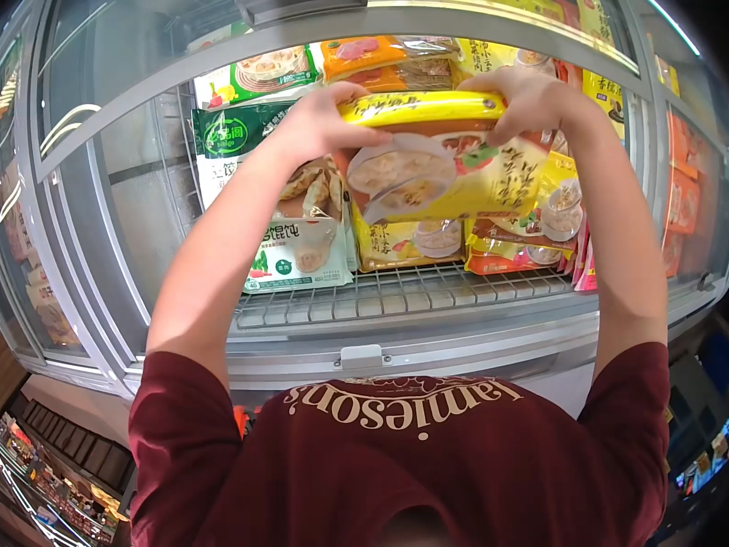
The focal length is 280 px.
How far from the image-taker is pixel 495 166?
0.258m

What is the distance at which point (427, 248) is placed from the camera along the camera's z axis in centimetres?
62.7

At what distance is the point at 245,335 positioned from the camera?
49.1 centimetres

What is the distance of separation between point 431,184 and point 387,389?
0.214 meters

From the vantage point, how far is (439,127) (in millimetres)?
230

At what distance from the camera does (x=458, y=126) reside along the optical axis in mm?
225

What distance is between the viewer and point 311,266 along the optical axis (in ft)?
1.816

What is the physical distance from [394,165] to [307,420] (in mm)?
253

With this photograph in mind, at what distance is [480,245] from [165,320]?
544 mm

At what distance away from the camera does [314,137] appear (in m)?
0.220

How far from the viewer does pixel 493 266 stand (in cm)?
54.7

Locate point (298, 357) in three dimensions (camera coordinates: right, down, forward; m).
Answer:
(-0.068, 0.088, 0.281)

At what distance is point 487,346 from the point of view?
0.269 meters

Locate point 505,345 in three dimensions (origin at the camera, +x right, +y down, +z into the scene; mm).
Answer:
(153, 74, 268)

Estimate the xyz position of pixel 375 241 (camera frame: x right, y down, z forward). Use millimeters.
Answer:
(24, -67, 597)

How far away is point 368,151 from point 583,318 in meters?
0.327
